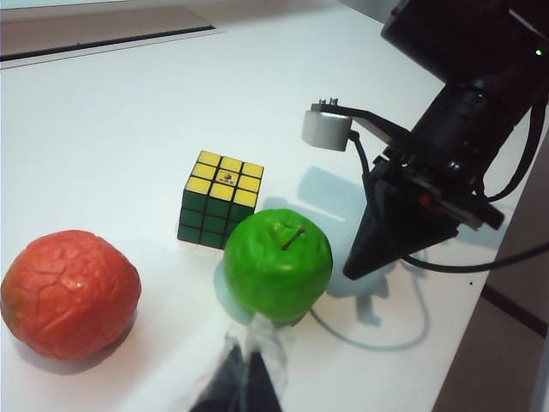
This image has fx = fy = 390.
To narrow the gap between the apple and the orange @ (71, 289) by nudging only the orange @ (71, 289), which side of the orange @ (71, 289) do you touch, left or right, in the camera's view?
A. right B. left
B
The orange @ (71, 289) never gets reached by a sideways scan starting at the image centre if the scan goes which way, right or left?
A. left B. right
B
Suppose a depth sensor's output is colored so far things are bright and near things are dark. Which of the cube @ (221, 188) or the orange @ (71, 289) shows up darker?
A. the cube B. the orange
B
